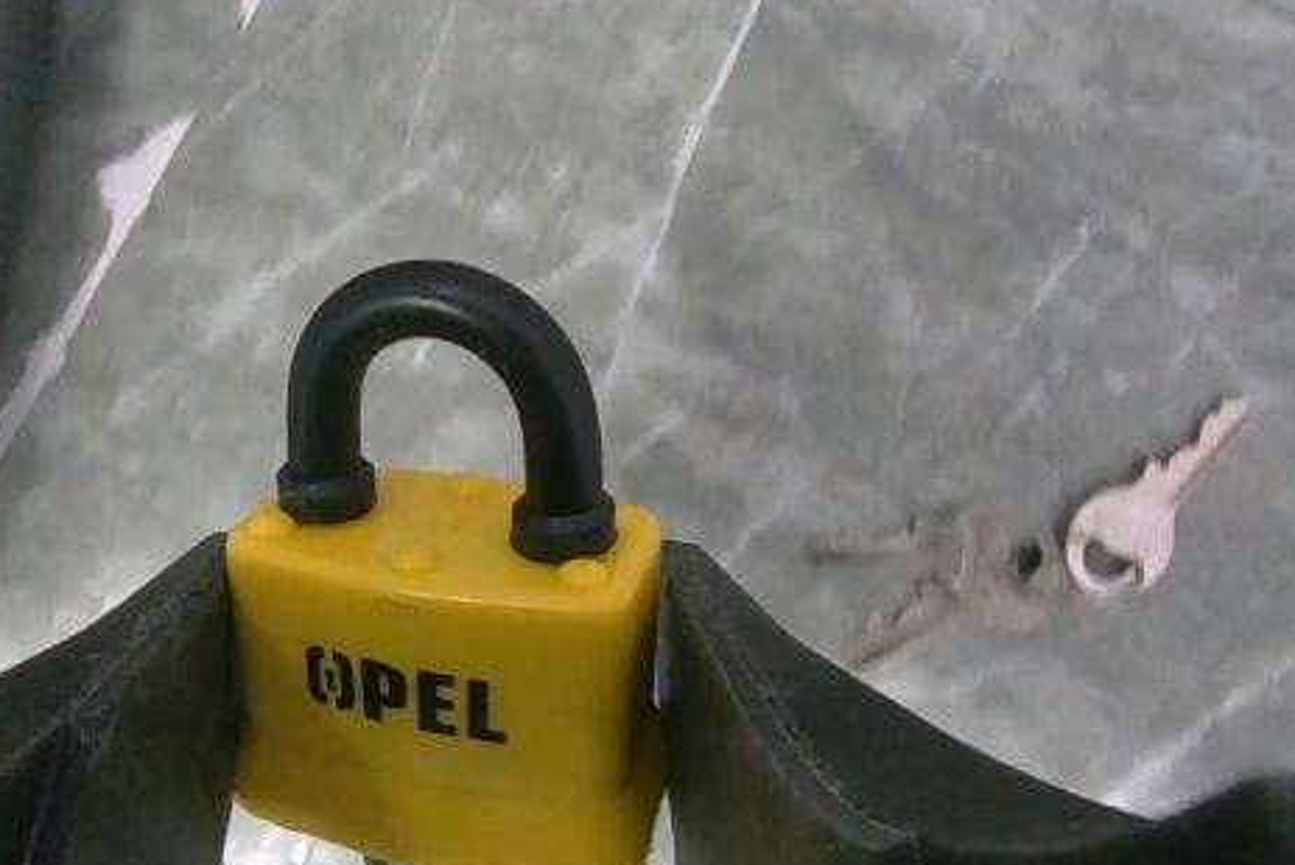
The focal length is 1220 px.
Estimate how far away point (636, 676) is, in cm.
12.5
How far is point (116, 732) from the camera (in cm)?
9.0
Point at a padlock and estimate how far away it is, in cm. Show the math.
Location: (443, 594)
Endpoints: (230, 582), (658, 576)
Apparent size = √((658 − 230)² + (582 − 576)²) = 428 px
Actual size ≈ 4.5 cm
Distance = focal length × actual size ÷ apparent size = 1220 × 4.5 ÷ 428 = 12.8 cm
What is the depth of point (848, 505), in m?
0.208
